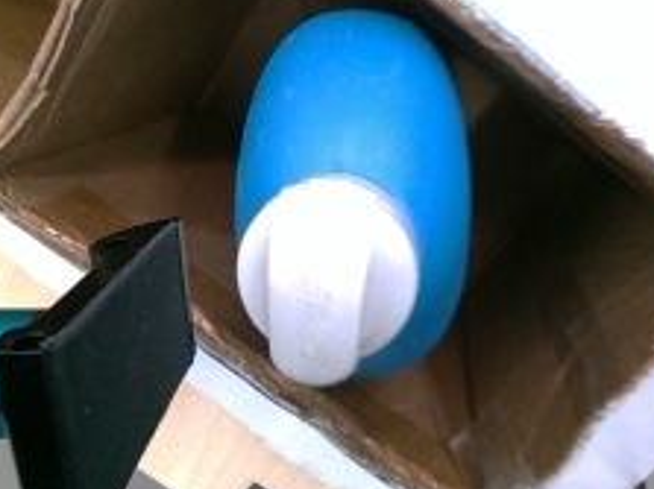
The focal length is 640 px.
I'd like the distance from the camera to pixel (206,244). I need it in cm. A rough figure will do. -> Estimated at 19 cm.
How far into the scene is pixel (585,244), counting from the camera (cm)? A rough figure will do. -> It's 21 cm away.
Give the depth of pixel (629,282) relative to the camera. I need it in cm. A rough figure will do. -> Close to 16 cm.
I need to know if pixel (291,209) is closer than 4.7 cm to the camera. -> No.
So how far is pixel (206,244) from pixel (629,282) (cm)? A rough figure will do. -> Estimated: 12 cm.
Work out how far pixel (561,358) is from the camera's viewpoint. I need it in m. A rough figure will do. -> Estimated at 0.17 m.
